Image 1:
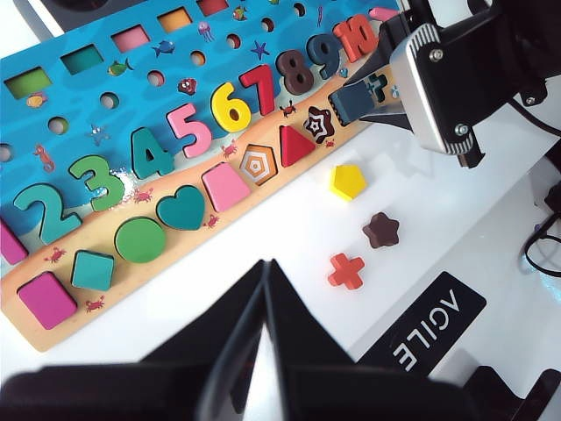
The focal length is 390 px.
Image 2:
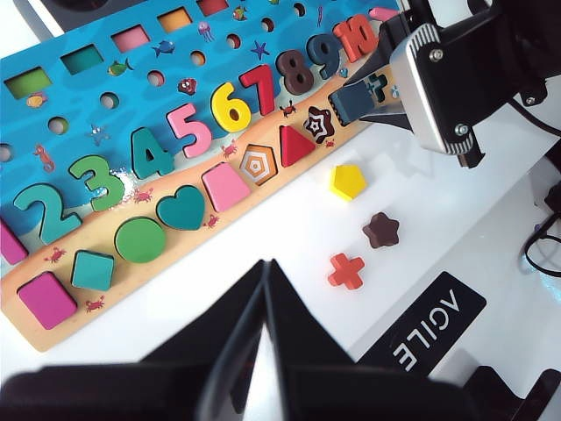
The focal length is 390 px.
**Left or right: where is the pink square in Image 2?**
Left.

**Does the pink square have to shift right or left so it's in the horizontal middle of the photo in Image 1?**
Right.

